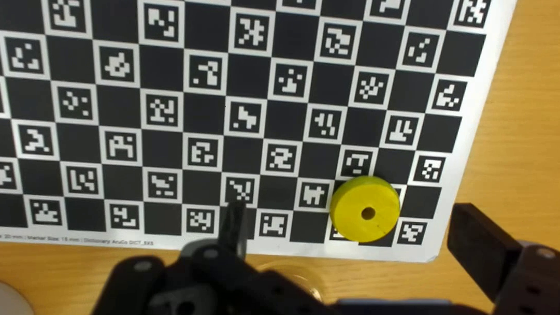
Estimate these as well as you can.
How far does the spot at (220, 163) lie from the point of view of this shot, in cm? 19.5 centimetres
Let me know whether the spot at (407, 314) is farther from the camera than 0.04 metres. Yes
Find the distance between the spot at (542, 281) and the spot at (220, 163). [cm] 14.2 centimetres
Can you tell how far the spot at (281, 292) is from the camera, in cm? 9.0 centimetres
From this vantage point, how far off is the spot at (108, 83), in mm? 177 millimetres
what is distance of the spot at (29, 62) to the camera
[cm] 17.1 centimetres
